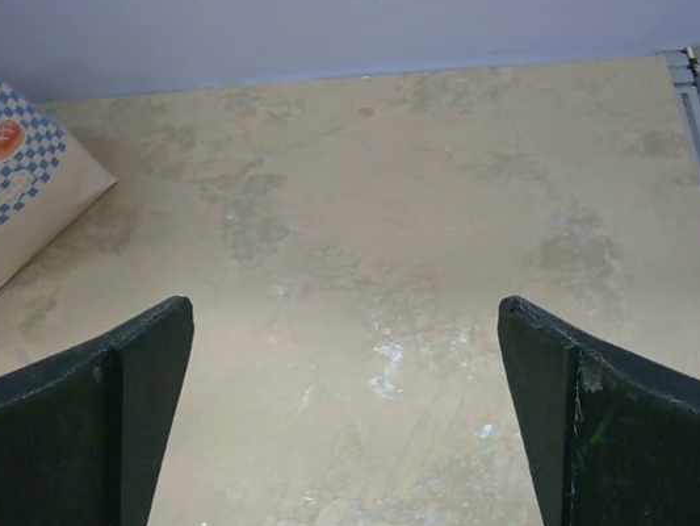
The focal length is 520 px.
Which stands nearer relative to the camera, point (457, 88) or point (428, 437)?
point (428, 437)

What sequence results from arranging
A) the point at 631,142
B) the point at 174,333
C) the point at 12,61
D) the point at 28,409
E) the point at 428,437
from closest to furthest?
the point at 28,409, the point at 174,333, the point at 428,437, the point at 631,142, the point at 12,61

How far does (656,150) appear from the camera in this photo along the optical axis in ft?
2.016

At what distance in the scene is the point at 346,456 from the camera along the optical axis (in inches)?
20.65

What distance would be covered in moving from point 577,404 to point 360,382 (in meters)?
0.469

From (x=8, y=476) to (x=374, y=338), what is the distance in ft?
1.685

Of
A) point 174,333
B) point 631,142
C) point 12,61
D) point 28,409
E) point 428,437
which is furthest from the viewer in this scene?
point 12,61

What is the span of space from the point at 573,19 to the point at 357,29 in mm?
286

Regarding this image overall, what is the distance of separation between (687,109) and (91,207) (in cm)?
81.6

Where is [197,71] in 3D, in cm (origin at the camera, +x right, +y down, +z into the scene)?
(-24.1, -30.2, 80.6)

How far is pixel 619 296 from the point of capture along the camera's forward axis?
545mm

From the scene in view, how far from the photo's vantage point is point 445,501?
0.489 meters

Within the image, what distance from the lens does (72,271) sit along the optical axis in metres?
0.695

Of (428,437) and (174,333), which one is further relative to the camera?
(428,437)

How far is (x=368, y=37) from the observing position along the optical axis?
72.1 centimetres

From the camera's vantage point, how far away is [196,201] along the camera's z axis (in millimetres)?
710

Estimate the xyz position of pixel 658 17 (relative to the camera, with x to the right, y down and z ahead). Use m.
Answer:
(0.398, -0.316, 0.652)

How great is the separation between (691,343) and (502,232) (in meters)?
0.220

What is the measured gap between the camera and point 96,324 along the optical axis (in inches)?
25.61

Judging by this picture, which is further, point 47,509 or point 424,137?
point 424,137

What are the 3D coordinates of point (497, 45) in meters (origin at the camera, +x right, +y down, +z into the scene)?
(0.205, -0.304, 0.711)

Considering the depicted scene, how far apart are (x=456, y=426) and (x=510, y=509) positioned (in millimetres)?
87

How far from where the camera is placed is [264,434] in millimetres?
550
